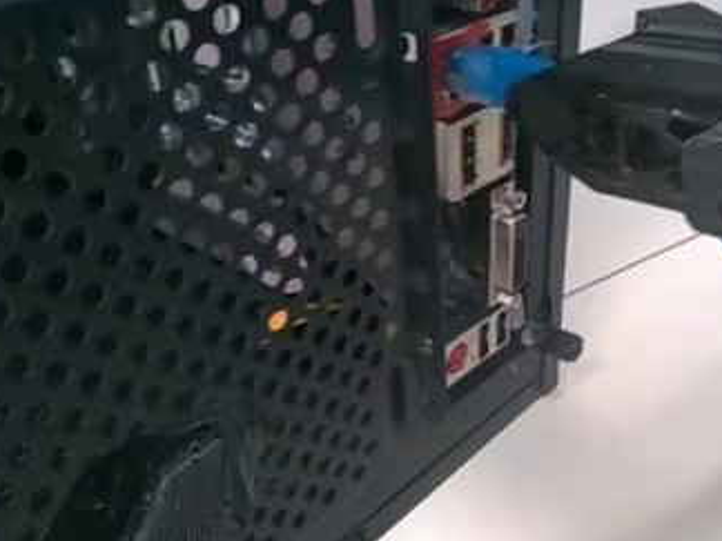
Can you tell how far point (527, 254) is from the camera?
=> 0.263 meters
between point (625, 121) and point (636, 297) which is further from camera
=> Point (636, 297)
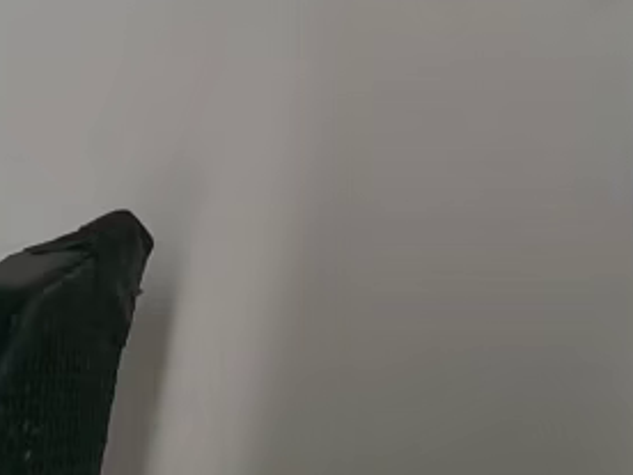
Can you tell how far point (544, 99) is from the camera?
=> 0.127 meters
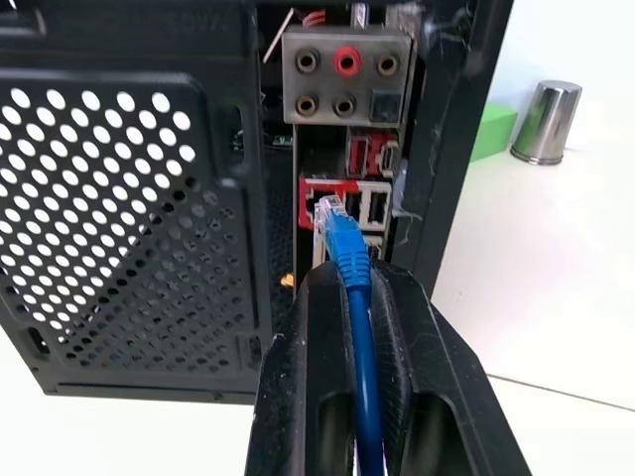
Can you tell how far point (64, 134) is from the camera?
=> 0.124 meters
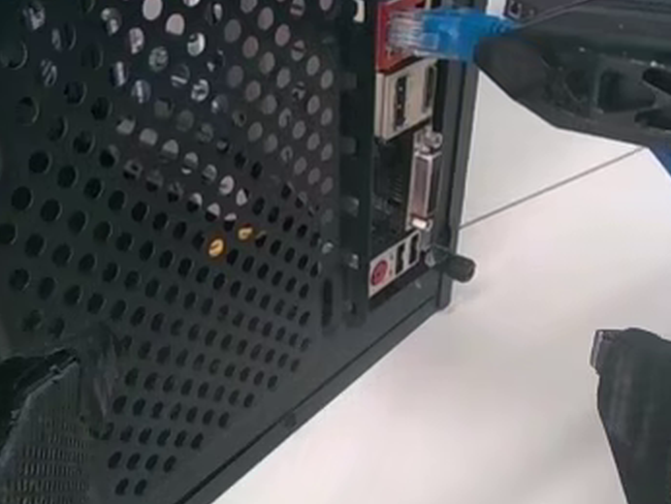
Can you tell how far point (588, 12) is from the camera?
=> 0.186 meters
